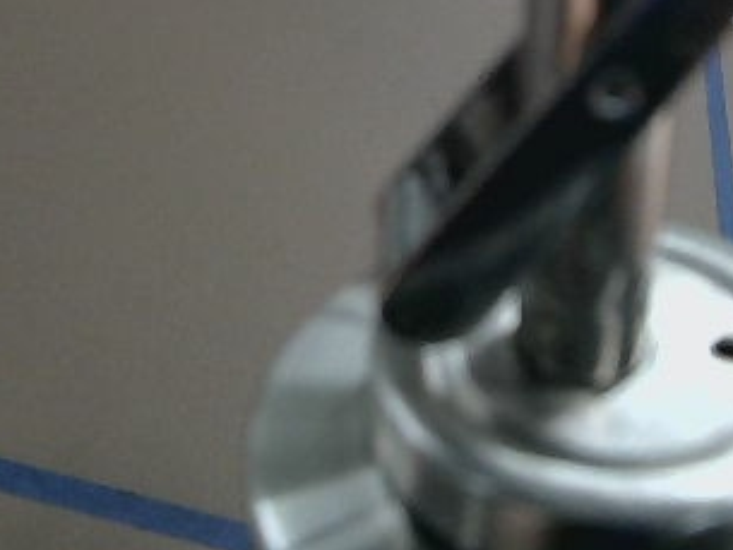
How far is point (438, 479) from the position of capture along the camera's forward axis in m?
0.145

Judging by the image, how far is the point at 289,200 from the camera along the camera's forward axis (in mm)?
420

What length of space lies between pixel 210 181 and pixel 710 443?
30.1cm

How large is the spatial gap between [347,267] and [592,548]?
0.268m

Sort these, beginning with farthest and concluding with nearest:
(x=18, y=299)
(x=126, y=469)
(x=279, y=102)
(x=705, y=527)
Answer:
1. (x=279, y=102)
2. (x=18, y=299)
3. (x=126, y=469)
4. (x=705, y=527)

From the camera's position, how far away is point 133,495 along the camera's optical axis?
12.46 inches

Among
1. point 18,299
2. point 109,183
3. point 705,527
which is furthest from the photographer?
point 109,183

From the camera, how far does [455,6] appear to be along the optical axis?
0.557 m

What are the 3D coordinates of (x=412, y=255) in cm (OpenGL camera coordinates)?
(0.6, 0.3, -14.3)

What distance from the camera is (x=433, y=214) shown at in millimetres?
141

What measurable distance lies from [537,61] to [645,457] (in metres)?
0.051

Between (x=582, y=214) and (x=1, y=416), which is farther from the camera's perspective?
(x=1, y=416)

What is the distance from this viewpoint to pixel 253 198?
41.7 centimetres

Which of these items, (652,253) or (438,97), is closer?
(652,253)

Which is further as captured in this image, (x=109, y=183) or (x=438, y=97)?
(x=438, y=97)

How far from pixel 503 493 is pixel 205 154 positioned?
310 millimetres

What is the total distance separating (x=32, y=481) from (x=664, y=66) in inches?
9.52

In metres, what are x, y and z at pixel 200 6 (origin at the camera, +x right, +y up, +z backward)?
(-0.076, 0.123, -0.506)

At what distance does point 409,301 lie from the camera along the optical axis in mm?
147

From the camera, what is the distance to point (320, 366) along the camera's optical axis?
174 millimetres

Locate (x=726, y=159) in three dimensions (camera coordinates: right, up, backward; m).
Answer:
(0.167, 0.053, -0.504)

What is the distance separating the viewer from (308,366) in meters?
0.174

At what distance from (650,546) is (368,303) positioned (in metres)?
0.064
